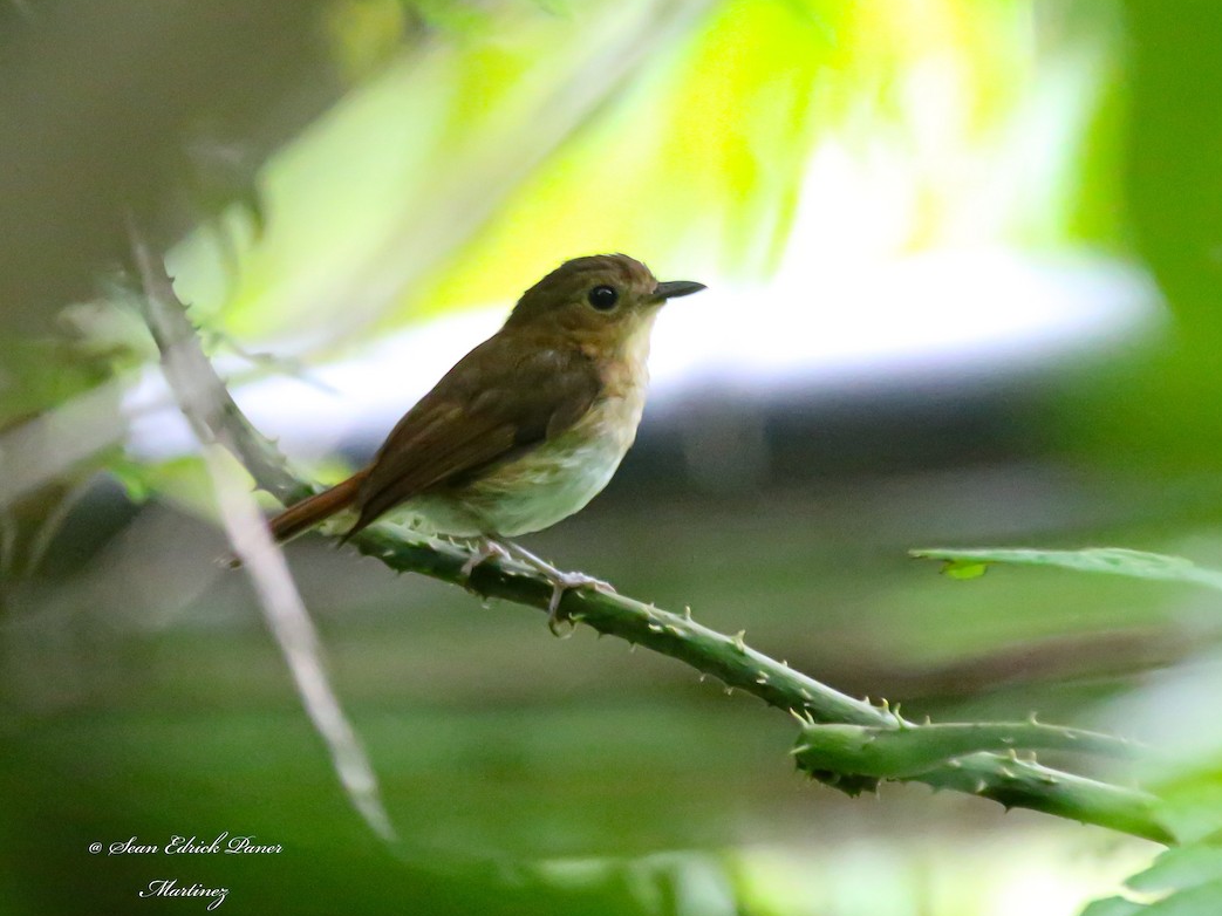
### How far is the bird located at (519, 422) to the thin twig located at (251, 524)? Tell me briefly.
About 7.7 centimetres.

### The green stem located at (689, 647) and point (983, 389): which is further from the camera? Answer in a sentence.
My answer is point (983, 389).

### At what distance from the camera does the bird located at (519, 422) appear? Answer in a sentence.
That's 44.2 centimetres.

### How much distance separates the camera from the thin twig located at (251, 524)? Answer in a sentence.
Its depth is about 45.9 centimetres.

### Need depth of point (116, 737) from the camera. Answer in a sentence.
The camera is 48.2 centimetres from point (116, 737).

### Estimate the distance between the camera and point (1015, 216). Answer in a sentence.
I'd say 45.0 centimetres.

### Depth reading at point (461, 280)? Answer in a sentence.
Its depth is about 47.5 centimetres.

